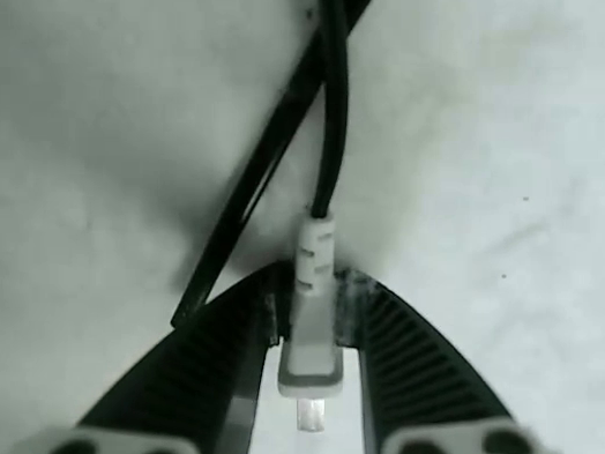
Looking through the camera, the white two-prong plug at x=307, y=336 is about 4.9 inches away.
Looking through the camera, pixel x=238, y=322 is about 4.3 inches away.
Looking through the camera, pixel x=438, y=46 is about 3.8 inches away.
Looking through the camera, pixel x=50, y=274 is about 5.5 inches away.
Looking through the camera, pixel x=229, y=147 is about 4.4 inches away.
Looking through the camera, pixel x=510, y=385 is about 5.9 inches away.
